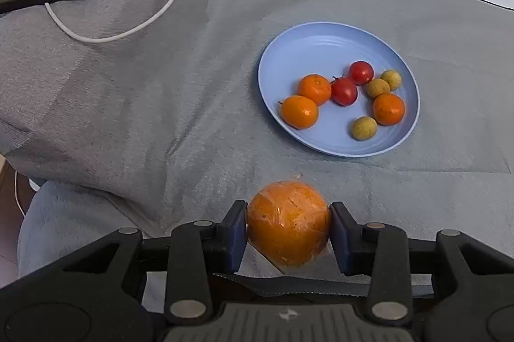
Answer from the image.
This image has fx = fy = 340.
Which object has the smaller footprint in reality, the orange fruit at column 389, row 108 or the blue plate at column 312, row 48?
The orange fruit.

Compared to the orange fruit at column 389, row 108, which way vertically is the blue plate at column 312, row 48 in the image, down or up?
Up.

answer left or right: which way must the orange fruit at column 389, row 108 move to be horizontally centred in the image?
Left.

